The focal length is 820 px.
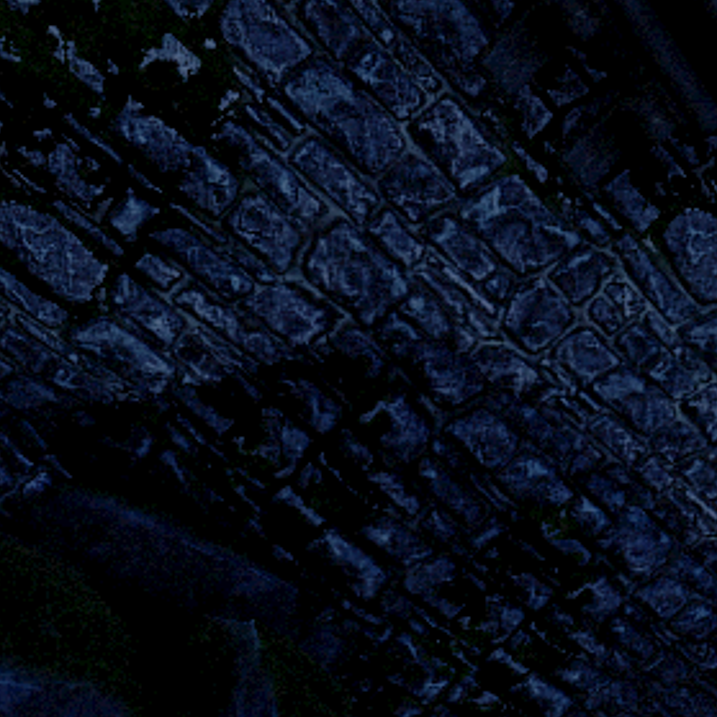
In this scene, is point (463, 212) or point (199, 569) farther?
point (199, 569)

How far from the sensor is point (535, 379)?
7.06 meters

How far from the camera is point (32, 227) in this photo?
6.39 meters

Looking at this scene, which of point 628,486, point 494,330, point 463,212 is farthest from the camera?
point 628,486

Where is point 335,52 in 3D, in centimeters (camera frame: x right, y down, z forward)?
(-11, -198, 568)

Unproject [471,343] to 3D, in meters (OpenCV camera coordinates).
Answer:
(0.98, -0.11, 6.87)

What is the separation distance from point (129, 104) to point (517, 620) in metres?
5.73

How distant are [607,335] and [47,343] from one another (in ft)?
14.9

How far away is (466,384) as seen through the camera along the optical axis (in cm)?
698

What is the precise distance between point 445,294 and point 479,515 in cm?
214

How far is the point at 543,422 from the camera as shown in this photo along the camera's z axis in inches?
286

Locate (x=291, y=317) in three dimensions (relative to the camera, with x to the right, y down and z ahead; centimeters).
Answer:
(-49, -30, 676)

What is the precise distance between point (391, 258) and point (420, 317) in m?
0.57

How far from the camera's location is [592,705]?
28.8 feet

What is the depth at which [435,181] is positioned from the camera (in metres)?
6.13

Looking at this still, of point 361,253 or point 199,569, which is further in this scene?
point 199,569

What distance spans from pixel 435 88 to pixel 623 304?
2321 mm

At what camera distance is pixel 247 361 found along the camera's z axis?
6.99m

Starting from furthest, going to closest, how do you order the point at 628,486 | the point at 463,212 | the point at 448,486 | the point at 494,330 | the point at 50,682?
the point at 628,486 → the point at 448,486 → the point at 494,330 → the point at 463,212 → the point at 50,682

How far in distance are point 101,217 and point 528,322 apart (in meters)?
3.34

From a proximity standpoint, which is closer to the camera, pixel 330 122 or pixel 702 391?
pixel 330 122

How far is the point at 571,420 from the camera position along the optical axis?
7298 millimetres

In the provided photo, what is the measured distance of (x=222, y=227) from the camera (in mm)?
6356
